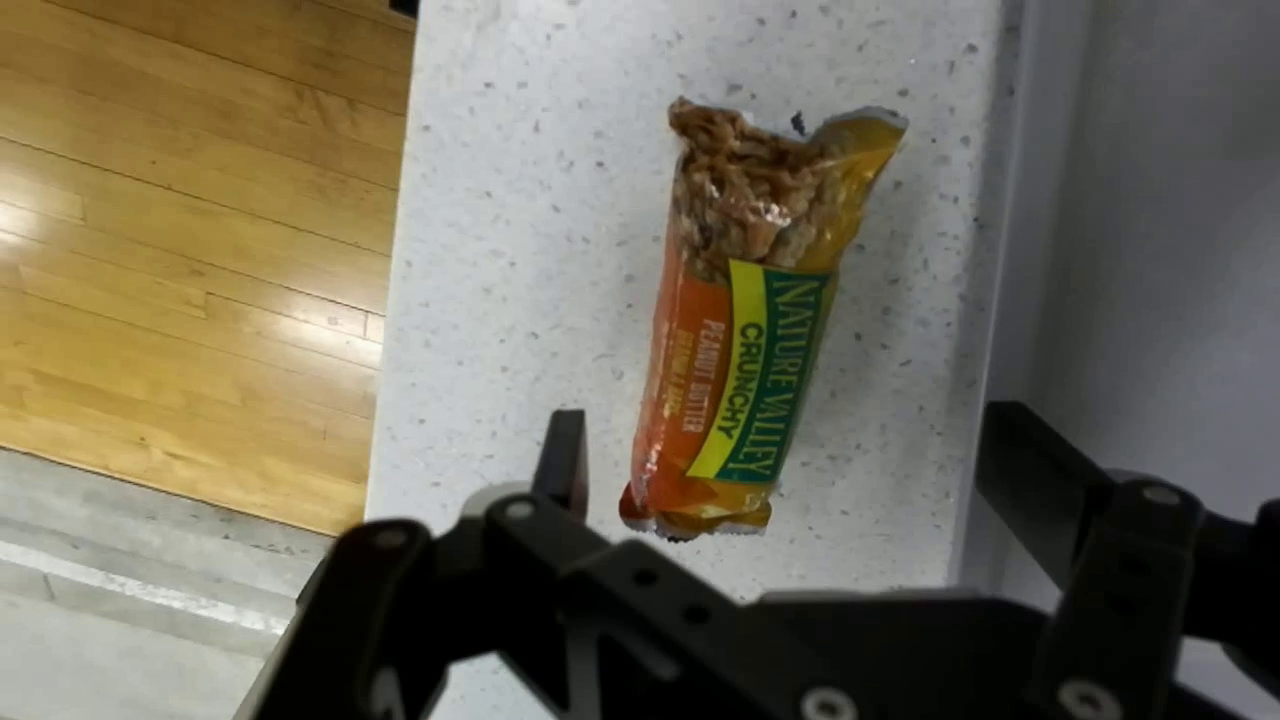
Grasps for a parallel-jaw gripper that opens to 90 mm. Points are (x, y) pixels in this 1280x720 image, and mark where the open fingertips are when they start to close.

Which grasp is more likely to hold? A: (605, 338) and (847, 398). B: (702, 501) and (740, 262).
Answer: A

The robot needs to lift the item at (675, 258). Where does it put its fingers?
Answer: [[613, 316], [852, 352]]

